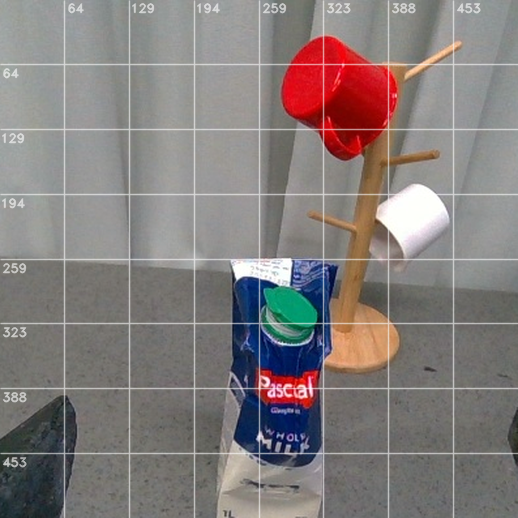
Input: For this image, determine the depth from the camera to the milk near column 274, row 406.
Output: 28.8 cm
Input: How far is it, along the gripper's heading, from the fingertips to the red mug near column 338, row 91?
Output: 34.6 cm
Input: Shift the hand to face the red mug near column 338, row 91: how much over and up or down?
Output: right by 6.4 cm, up by 2.1 cm
